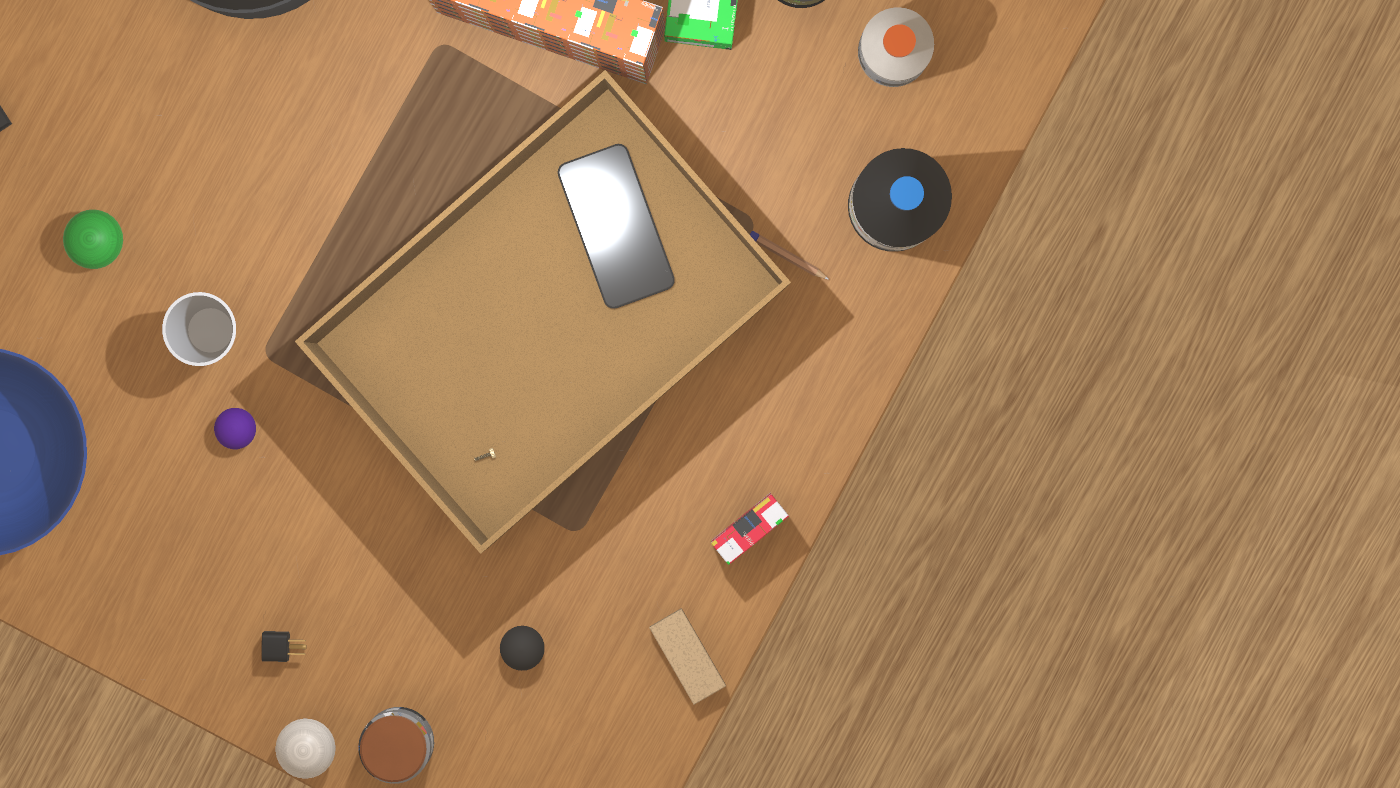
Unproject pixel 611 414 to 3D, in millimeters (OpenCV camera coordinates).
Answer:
(-85, 20, 4751)

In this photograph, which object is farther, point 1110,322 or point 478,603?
point 1110,322

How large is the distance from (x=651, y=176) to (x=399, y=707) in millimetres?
560

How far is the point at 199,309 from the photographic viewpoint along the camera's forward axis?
4.74 metres

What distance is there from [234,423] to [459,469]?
219 millimetres

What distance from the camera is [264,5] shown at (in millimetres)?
4750

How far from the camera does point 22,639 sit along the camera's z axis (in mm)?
5673

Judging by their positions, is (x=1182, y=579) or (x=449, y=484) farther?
(x=1182, y=579)

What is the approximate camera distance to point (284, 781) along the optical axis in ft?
18.61

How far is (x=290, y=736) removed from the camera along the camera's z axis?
4.71 m

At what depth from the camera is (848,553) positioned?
5672 millimetres

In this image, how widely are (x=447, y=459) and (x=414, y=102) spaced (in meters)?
0.34

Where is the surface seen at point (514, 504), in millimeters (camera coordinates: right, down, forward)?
(-177, 106, 4752)

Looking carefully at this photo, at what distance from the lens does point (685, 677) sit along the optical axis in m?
4.73

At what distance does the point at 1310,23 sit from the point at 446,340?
1365mm

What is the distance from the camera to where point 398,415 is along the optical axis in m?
4.75
